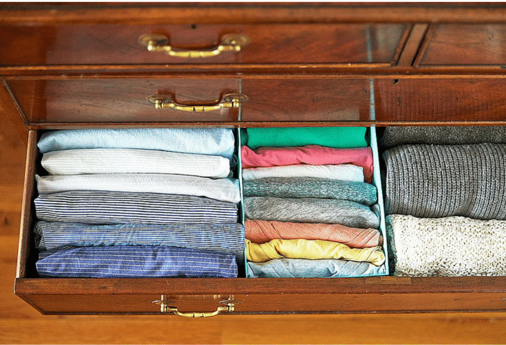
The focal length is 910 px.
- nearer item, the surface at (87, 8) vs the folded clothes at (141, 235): surface at (87, 8)
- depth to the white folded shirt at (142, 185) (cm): 120
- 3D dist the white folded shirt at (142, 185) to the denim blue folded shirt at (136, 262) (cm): 11
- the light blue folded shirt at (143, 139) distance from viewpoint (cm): 122
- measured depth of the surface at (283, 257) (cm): 119
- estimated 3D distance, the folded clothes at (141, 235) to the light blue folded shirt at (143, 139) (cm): 14
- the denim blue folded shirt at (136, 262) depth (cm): 114
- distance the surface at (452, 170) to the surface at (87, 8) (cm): 54
